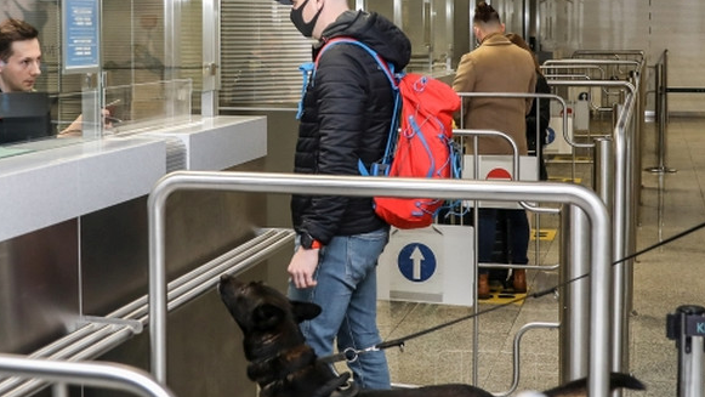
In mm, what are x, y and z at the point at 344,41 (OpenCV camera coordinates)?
(-25, -479, 3841)

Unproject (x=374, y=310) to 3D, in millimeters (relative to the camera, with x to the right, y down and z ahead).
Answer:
(72, 366, 4112)

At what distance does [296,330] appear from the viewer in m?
3.34

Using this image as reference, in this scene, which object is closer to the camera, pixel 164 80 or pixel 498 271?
pixel 164 80

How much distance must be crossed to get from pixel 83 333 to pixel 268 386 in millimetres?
516

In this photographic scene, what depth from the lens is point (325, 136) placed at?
12.4ft

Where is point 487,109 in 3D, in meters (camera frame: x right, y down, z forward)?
(0.84, -0.55, 7.79)

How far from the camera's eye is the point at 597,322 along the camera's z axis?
8.35 ft

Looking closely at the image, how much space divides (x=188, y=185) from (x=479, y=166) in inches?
180

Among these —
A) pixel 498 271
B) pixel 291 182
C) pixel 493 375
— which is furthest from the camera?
pixel 498 271

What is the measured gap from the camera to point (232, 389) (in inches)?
177

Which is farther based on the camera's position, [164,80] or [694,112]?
[694,112]

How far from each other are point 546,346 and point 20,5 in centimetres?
327

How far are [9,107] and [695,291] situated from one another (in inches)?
191

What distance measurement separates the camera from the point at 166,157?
4034 mm

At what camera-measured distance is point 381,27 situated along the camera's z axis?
391 centimetres

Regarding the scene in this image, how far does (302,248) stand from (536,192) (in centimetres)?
128

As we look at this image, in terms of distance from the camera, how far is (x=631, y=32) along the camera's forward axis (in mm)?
23163

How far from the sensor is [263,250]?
182 inches

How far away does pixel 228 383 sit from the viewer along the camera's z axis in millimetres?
4449

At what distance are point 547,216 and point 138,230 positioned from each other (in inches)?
286

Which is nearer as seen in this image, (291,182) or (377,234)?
(291,182)

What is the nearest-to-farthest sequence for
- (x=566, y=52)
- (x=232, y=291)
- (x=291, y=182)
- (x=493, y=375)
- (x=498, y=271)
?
(x=291, y=182), (x=232, y=291), (x=493, y=375), (x=498, y=271), (x=566, y=52)
